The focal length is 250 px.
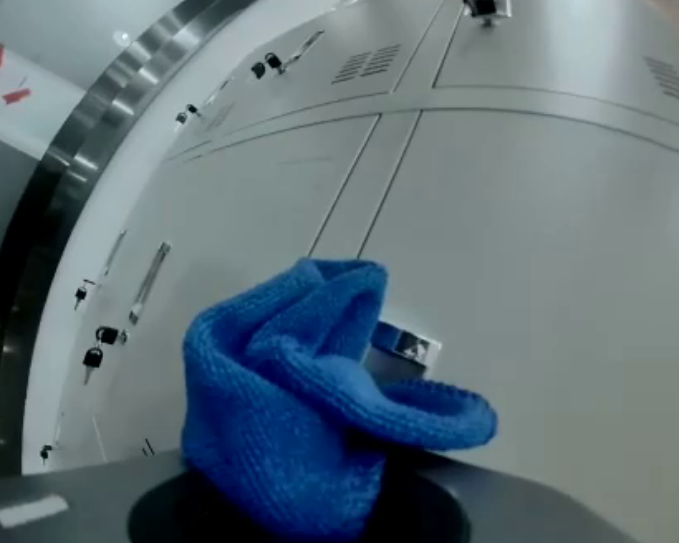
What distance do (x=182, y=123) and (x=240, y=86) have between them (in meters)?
0.181

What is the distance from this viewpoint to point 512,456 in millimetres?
68

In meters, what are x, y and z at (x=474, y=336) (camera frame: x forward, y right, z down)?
(0.093, 0.055, 0.025)

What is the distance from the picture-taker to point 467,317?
3.85 inches

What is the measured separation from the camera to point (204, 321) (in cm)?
6.1

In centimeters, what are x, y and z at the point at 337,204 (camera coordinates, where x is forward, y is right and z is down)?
(15.8, -0.1, -4.2)

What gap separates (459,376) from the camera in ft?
0.292

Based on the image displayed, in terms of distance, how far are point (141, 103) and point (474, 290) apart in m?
0.772

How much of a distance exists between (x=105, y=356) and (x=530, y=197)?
473 mm

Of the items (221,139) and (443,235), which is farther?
(221,139)

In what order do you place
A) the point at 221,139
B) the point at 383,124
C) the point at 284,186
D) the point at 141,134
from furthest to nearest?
the point at 141,134
the point at 221,139
the point at 284,186
the point at 383,124

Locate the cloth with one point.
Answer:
[305,396]

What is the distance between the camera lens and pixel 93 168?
0.399 meters

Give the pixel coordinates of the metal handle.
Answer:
(406, 348)

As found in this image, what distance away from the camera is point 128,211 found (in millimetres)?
471

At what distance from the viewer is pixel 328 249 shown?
0.476 ft

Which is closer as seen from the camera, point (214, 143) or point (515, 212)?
point (515, 212)

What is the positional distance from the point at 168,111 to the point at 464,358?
786 mm

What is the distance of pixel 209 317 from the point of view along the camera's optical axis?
2.45 inches
